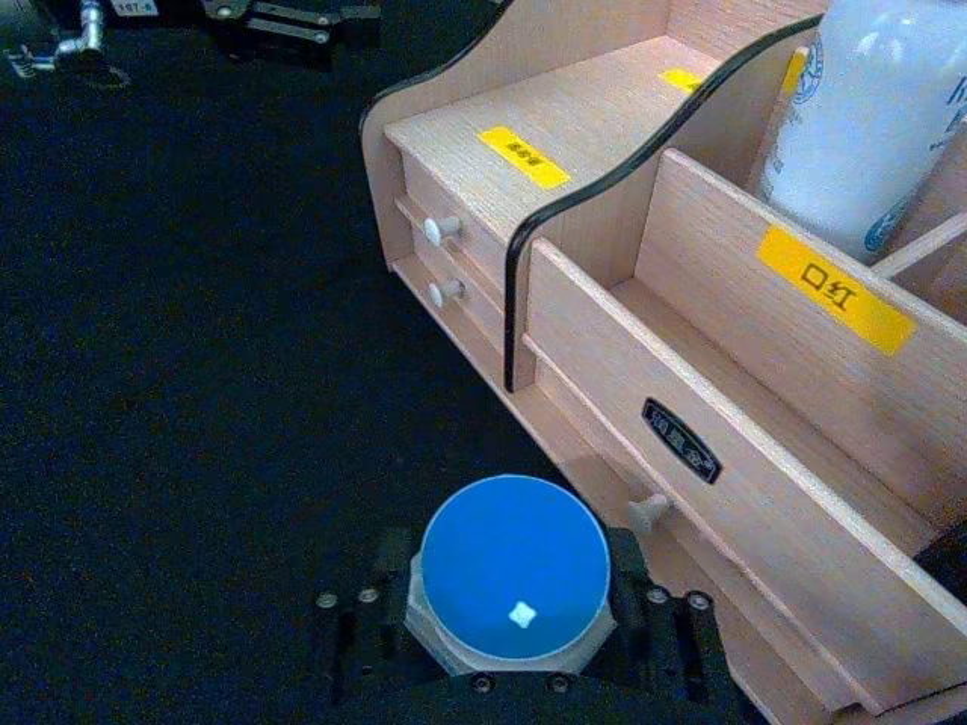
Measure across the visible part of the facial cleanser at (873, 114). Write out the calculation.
True size ≈ 4.2 cm
Endpoints: (796, 85), (947, 143)
Size in pixels = √((947 − 796)² + (143 − 85)²) = 162 px
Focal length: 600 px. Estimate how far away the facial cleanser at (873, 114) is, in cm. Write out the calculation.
Depth = focal length × true size ÷ size in pixels = 600 × 4.2 ÷ 162 = 15.6 cm
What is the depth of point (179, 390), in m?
0.275
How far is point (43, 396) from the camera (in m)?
0.273
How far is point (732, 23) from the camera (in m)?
0.285
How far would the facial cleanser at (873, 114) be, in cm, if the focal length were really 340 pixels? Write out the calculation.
Depth = focal length × true size ÷ size in pixels = 340 × 4.2 ÷ 162 = 8.8 cm
